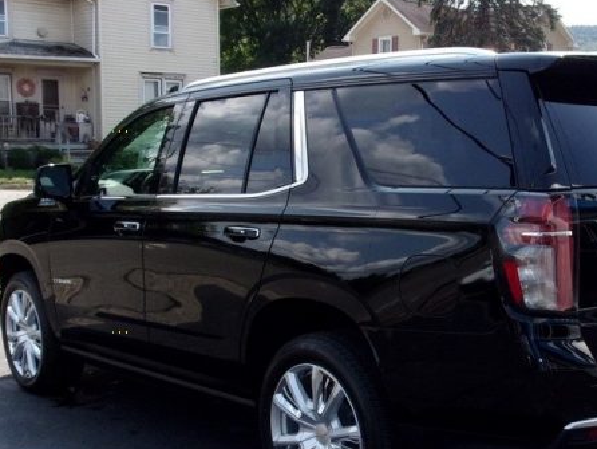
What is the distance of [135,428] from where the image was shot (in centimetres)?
546

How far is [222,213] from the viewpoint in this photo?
4436mm

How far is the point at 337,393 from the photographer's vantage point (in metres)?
3.84

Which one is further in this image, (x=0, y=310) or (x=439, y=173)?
(x=0, y=310)

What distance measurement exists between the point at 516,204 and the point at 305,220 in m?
1.07

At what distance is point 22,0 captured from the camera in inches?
1415

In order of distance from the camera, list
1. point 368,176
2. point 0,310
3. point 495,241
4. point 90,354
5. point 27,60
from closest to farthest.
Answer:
point 495,241 < point 368,176 < point 90,354 < point 0,310 < point 27,60

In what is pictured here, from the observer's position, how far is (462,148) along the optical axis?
11.5 ft

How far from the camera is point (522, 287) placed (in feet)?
10.4

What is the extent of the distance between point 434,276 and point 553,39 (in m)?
41.6

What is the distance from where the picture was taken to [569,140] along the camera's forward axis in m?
3.34

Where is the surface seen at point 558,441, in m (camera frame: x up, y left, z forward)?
(-0.77, -0.92, 3.12)

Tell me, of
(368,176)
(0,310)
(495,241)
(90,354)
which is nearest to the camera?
(495,241)

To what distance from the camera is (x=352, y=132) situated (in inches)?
156

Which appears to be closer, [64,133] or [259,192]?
[259,192]

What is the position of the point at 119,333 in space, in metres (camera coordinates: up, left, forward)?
(-0.62, 1.01, 5.23)

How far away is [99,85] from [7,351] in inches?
1217

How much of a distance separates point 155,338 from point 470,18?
32.6 m

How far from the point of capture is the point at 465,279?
3277 mm

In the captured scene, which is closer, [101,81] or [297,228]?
[297,228]

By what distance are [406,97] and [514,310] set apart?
1.09 m

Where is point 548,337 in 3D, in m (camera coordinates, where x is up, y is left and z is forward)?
(-0.40, -0.88, 3.12)

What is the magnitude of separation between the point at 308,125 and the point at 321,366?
1.11 metres
